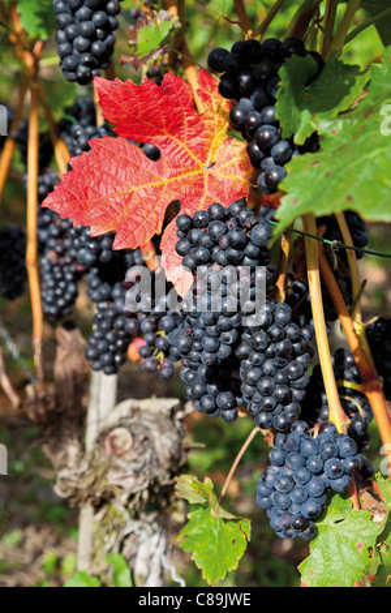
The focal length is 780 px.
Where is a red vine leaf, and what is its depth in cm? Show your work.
Pixel: (146, 180)
Endpoints: (84, 224), (227, 102)
Span in the image = sqrt((227 - 84)**2 + (224 - 102)**2) = 188 px
True span ~ 12.2 cm
Depth = focal length * true span / span in the image = 780 * 12.2 / 188 = 50.6 cm
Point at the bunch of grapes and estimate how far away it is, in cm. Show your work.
Pixel: (224, 321)
Endpoints: (209, 412), (232, 204)
Span in the image = sqrt((232 - 209)**2 + (412 - 204)**2) = 209 px
True span ~ 12.6 cm
Depth = focal length * true span / span in the image = 780 * 12.6 / 209 = 47.0 cm
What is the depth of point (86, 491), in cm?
80.3
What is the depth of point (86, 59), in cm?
56.9
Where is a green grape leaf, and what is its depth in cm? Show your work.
Pixel: (211, 531)
Endpoints: (189, 475), (226, 574)
Span in the image = sqrt((226 - 189)**2 + (574 - 475)**2) = 106 px
True span ~ 7.6 cm
Depth = focal length * true span / span in the image = 780 * 7.6 / 106 = 55.9 cm
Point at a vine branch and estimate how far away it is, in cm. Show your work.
Pixel: (321, 328)
Endpoints: (305, 215), (339, 429)
Span in the image = sqrt((339 - 305)**2 + (429 - 215)**2) = 217 px
True span ~ 13.4 cm
Depth = focal length * true span / span in the image = 780 * 13.4 / 217 = 48.2 cm
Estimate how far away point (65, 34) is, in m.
0.57
